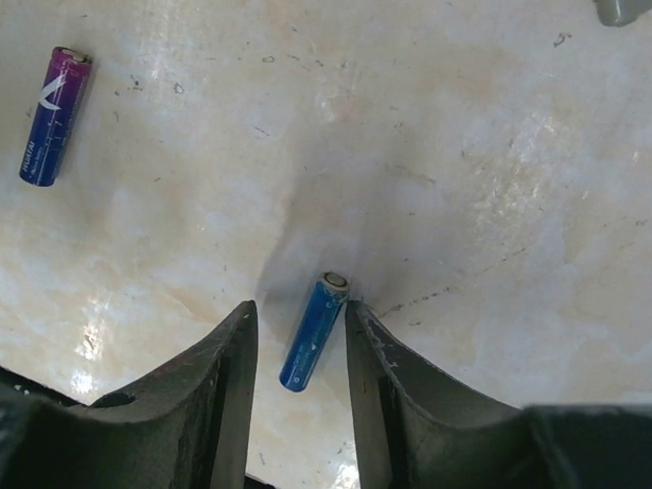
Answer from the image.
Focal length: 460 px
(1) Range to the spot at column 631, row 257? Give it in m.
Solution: 0.132 metres.
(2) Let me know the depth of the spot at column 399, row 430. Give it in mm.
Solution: 64 millimetres.
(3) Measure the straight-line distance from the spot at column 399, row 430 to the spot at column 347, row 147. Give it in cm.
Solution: 8.8 centimetres.
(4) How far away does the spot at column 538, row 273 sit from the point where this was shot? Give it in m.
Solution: 0.138 metres.
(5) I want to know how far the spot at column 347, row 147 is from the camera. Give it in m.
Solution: 0.133 metres.
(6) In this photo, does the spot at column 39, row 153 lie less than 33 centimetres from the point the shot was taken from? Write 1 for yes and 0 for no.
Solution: 1
